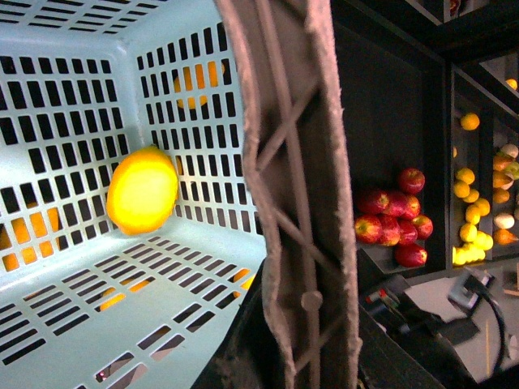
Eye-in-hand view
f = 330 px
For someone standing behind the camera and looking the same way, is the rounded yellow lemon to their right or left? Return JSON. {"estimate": "left"}
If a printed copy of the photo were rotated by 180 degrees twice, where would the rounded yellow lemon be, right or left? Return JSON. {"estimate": "left"}
